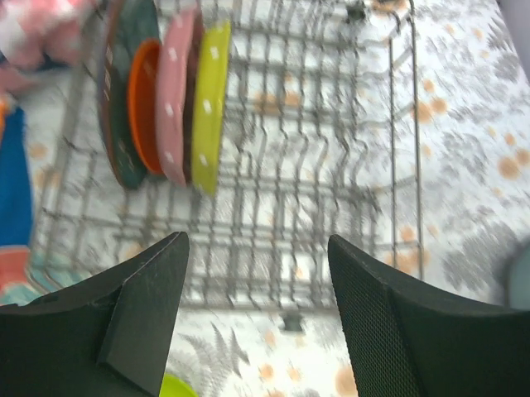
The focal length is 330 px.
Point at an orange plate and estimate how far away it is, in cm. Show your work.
Position in the image: (142, 78)
Endpoints: (143, 41), (145, 166)
Span in the image = √((145 - 143)² + (166 - 41)²) = 125 px
Physical span ≈ 12.8 cm
Depth = focal length · physical span / span in the image = 330 · 12.8 / 125 = 33.8 cm
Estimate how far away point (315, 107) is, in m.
0.502
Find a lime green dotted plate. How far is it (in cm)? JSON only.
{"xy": [209, 107], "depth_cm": 28.0}
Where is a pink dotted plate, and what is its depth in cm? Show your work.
Position in the image: (179, 54)
Endpoints: (158, 92), (193, 95)
Span in the image = √((193 - 158)² + (95 - 92)²) = 35 px
Physical span ≈ 3.1 cm
Depth = focal length · physical span / span in the image = 330 · 3.1 / 35 = 29.2 cm
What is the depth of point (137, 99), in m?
0.318
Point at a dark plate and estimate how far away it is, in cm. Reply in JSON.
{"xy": [133, 21], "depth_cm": 31.0}
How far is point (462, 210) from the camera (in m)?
0.518
